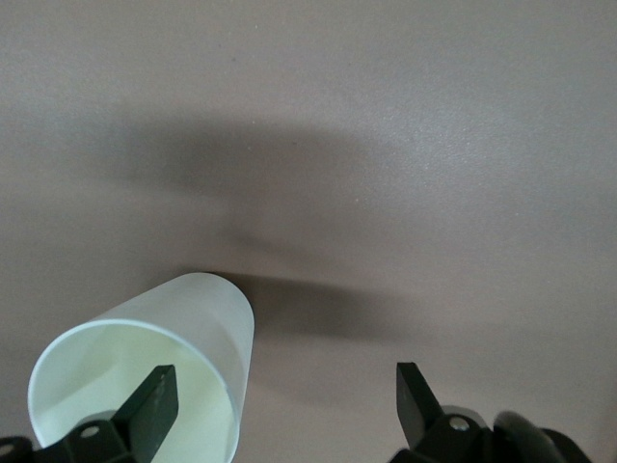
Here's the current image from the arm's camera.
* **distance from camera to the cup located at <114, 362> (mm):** 175
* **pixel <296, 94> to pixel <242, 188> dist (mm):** 54
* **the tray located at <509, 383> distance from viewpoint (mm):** Not in the image
